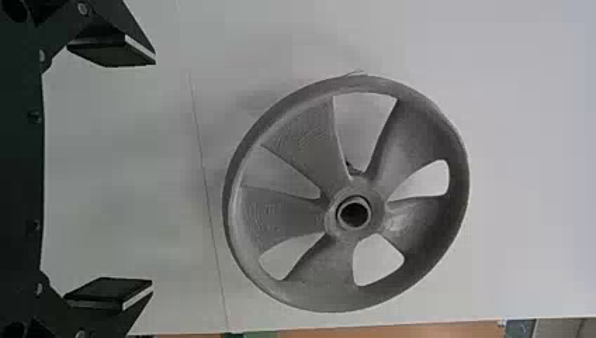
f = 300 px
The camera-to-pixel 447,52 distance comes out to 384 millimeters.
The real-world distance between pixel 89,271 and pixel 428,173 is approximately 557 millimeters.
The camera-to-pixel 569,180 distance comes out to 449 millimeters.
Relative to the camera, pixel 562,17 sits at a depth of 371 millimeters.
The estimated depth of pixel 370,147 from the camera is 426 millimeters.
